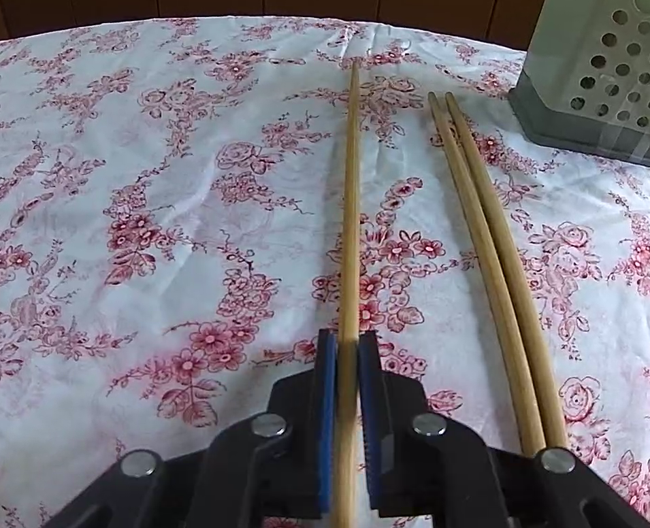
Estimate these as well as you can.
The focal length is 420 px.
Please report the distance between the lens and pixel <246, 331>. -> Approx. 0.134 m.
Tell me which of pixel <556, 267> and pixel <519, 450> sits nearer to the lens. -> Pixel <519, 450>.
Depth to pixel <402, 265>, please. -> Approx. 0.153 m.
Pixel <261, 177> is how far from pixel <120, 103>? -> Approx. 0.111 m.
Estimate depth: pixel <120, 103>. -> Approx. 0.209 m.
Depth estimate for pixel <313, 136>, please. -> Approx. 0.196 m.
